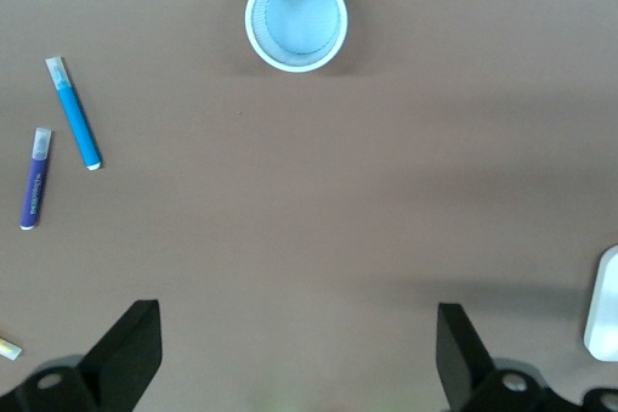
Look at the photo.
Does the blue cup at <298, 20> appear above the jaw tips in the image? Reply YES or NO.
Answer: YES
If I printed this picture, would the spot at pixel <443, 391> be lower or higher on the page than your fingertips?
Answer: lower
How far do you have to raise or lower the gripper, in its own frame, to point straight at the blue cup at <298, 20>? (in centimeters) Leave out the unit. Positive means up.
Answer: 15.0
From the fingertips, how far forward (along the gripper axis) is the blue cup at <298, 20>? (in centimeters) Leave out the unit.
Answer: 35.8
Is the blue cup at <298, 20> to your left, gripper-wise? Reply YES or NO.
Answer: YES
